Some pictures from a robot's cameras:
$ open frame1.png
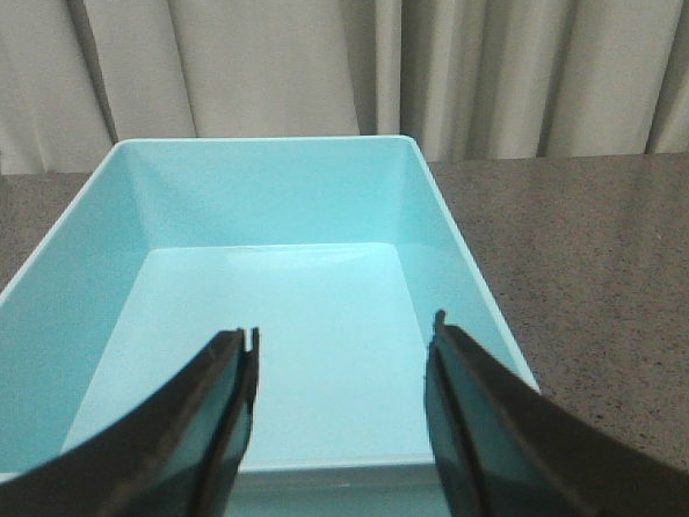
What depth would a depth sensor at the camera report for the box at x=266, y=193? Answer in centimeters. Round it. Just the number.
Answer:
47
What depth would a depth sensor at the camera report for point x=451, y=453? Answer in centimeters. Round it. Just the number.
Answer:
10
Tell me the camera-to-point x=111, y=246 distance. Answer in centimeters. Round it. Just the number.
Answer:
41
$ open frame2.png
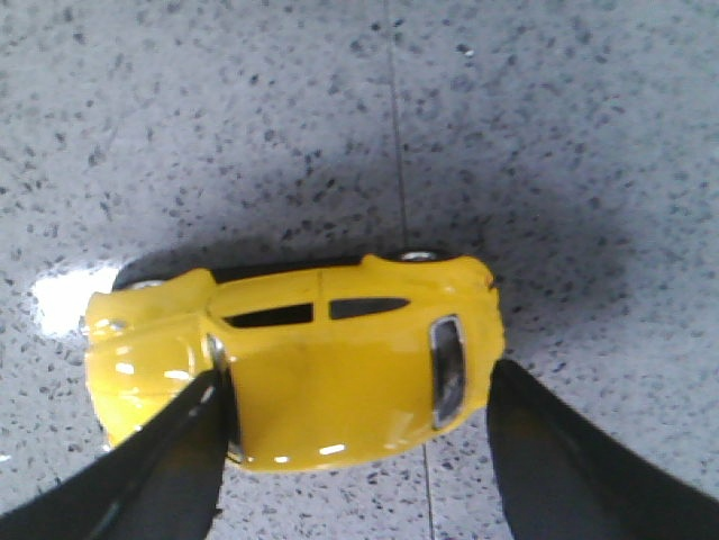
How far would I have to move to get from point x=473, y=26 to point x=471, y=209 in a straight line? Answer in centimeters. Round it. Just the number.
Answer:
5
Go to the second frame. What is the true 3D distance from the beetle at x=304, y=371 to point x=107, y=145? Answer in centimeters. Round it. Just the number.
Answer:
8
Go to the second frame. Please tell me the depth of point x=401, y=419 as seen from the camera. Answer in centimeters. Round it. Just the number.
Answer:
11
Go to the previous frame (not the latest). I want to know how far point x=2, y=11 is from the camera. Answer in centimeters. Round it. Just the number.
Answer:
52
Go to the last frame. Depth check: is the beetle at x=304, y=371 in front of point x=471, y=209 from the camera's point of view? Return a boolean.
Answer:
True
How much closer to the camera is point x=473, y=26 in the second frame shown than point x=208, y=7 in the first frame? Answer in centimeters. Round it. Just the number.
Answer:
43
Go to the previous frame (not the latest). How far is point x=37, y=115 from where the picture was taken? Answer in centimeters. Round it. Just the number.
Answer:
58
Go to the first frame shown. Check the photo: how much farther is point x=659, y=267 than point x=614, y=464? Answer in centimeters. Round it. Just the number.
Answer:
42
